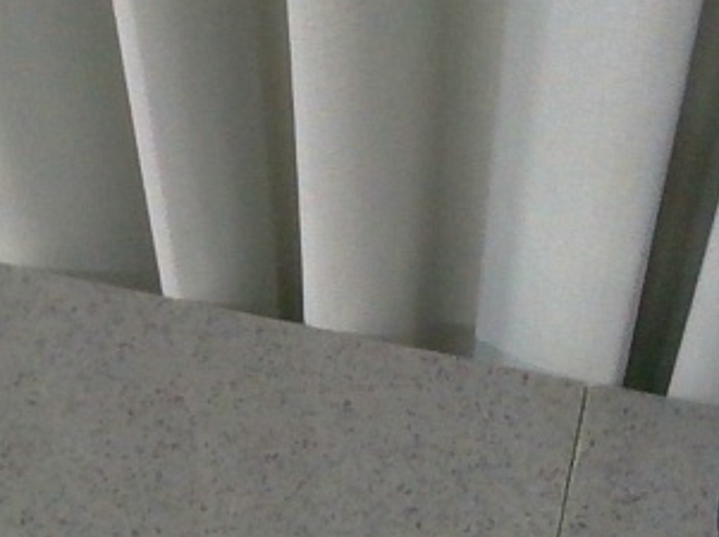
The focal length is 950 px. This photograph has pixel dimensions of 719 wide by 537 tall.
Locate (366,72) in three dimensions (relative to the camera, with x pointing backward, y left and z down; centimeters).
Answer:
(-39.8, -0.2, -8.1)

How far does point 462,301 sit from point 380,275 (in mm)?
51

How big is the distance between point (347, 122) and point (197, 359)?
0.140 m

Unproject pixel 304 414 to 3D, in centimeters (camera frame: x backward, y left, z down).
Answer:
(-43.3, 2.6, 6.6)

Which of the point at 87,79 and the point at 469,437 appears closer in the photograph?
the point at 469,437

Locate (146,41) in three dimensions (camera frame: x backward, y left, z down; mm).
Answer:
(-402, 91, -98)

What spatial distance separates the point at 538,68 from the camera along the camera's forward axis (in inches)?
15.38

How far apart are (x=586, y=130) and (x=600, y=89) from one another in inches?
0.74

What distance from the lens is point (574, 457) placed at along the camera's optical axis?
414mm

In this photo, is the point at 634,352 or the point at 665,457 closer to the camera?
the point at 665,457

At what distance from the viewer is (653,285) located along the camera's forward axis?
0.443 meters

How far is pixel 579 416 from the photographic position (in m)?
0.433

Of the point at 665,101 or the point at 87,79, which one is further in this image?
the point at 87,79

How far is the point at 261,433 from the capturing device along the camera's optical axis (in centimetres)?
42.4

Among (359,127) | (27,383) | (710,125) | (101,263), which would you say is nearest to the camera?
(710,125)

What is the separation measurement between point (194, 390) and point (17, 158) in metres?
0.158

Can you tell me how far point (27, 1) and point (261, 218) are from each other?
0.154 m

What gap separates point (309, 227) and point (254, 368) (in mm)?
73

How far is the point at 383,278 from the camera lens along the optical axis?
46.9 centimetres

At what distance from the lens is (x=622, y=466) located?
1.346 feet

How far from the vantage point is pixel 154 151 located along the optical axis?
1.437 feet

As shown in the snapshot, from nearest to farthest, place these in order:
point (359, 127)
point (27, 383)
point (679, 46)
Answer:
point (679, 46) → point (359, 127) → point (27, 383)

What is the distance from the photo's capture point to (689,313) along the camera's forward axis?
16.94 inches
